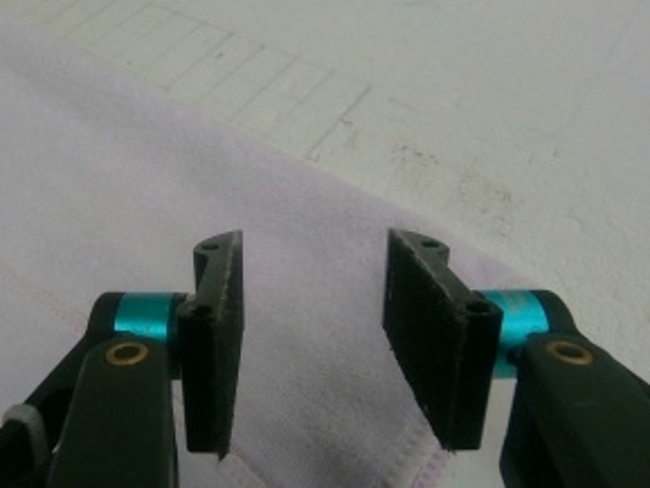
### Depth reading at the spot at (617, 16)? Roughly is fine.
Approx. 237 mm

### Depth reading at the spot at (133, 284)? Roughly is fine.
Approx. 156 mm

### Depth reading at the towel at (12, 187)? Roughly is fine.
Approx. 179 mm

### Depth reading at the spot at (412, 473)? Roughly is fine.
Approx. 127 mm

